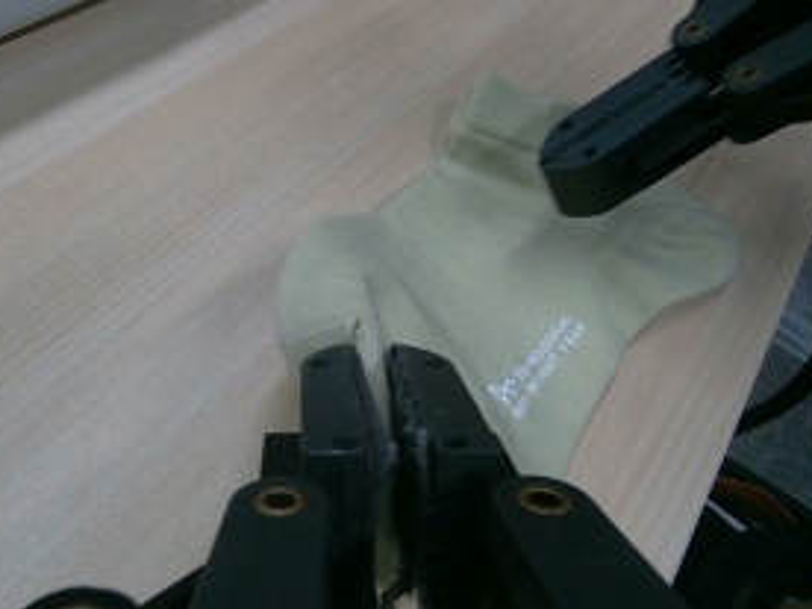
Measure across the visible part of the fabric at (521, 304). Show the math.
Actual span ≈ 8.0 cm
Endpoints: (392, 197), (609, 377)
Span in pixels = √((609 − 392)² + (377 − 197)²) = 282 px
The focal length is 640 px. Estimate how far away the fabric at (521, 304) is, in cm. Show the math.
Distance = focal length × actual span ÷ span in pixels = 640 × 8.0 ÷ 282 = 18.2 cm
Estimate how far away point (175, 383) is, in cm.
15.0
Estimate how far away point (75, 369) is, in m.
0.15
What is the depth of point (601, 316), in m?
0.18
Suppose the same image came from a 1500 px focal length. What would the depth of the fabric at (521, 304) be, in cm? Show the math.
Distance = focal length × actual span ÷ span in pixels = 1500 × 8.0 ÷ 282 = 42.6 cm
